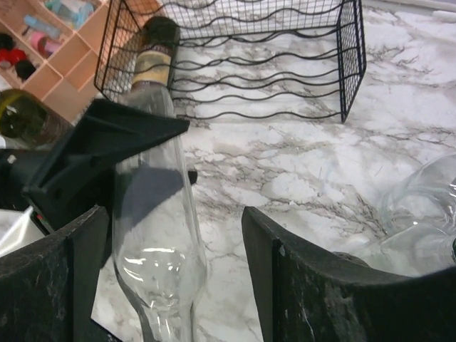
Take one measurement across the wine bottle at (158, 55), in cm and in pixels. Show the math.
Real span ~ 6.6 cm
Endpoints: (138, 52), (174, 59)
Apparent span = sqrt((174 - 138)**2 + (59 - 52)**2) = 37 px
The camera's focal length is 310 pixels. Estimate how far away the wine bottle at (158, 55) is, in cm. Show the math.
Depth = focal length * real span / apparent span = 310 * 6.6 / 37 = 55.3 cm
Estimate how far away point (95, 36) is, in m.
0.612
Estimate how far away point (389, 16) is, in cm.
53.4
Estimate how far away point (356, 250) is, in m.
0.438
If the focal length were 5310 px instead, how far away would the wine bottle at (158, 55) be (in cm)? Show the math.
Depth = focal length * real span / apparent span = 5310 * 6.6 / 37 = 947.2 cm
